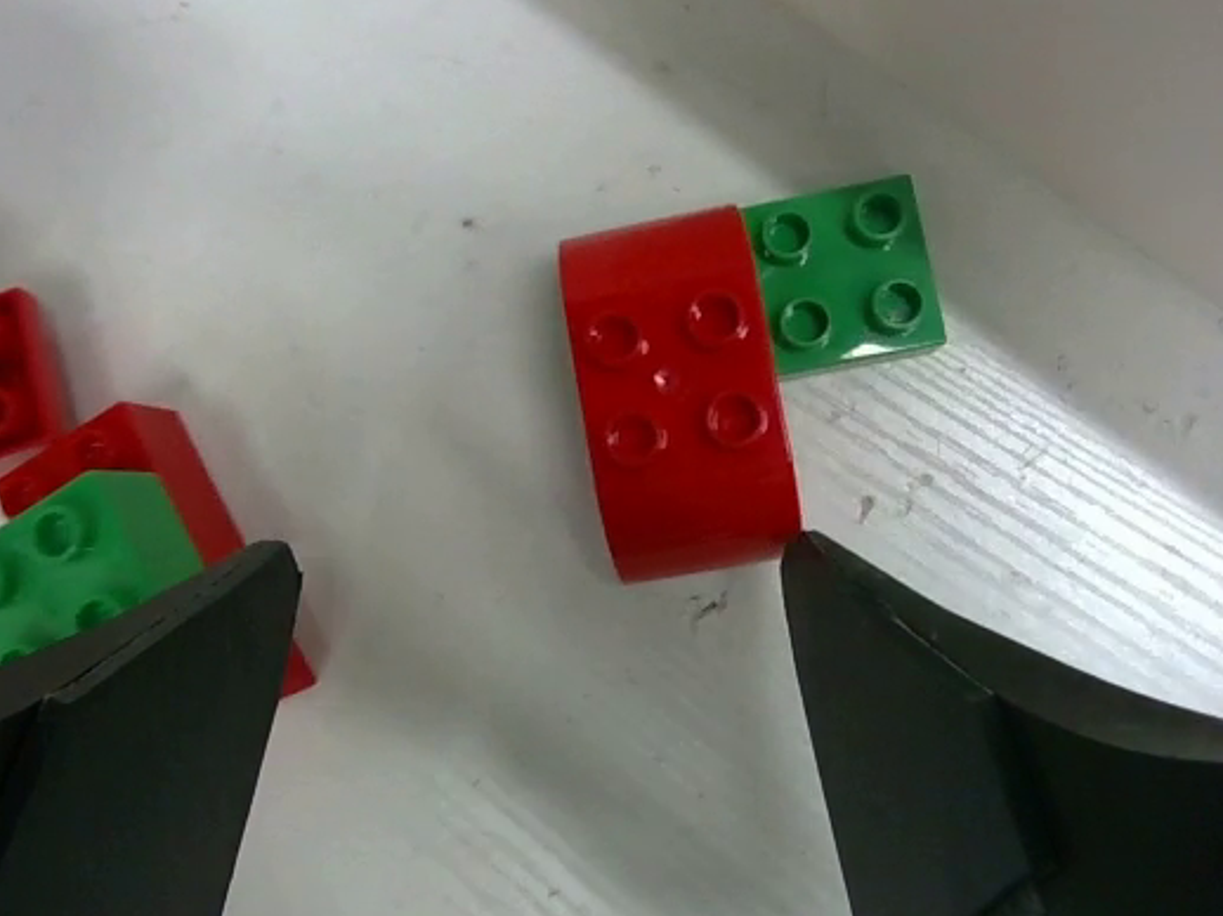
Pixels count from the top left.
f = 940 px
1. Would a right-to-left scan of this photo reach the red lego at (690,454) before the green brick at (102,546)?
yes
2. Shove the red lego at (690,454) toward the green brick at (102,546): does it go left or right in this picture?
left
